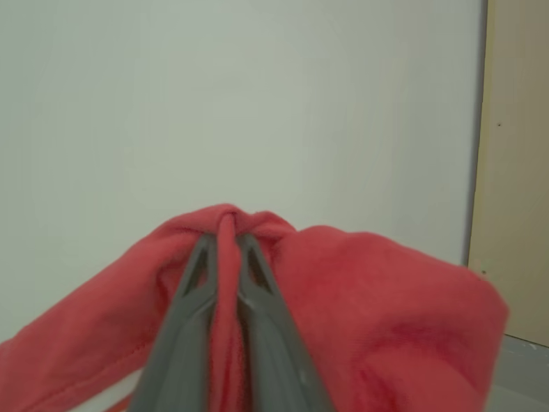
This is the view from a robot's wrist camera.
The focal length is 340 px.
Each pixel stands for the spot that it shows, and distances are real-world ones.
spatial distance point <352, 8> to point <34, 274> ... 705 mm
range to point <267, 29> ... 536 mm
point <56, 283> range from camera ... 345 mm
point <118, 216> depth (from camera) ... 393 mm
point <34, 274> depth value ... 328 mm
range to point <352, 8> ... 685 mm
